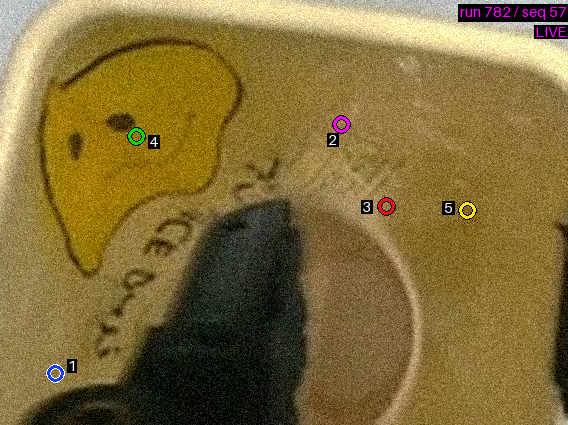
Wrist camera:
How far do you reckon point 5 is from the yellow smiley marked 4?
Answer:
11.8 cm
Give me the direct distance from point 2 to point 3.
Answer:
3.7 cm
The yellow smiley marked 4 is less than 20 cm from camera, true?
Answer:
no
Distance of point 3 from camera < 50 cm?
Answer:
yes
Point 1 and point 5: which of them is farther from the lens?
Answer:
point 5
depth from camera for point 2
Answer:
29.3 cm
